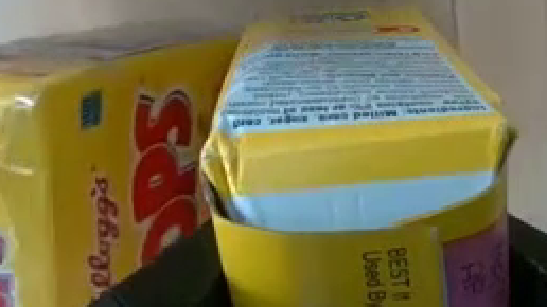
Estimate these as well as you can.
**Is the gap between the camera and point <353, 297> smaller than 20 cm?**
yes

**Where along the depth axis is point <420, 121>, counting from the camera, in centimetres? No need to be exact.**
Estimated at 8 cm.

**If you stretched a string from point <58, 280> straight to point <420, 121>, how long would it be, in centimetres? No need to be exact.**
About 7 cm.

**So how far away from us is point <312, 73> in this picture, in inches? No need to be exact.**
The depth is 4 in.

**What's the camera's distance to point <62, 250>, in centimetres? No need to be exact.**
12 cm.

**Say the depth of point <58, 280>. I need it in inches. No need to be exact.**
Depth: 5 in.

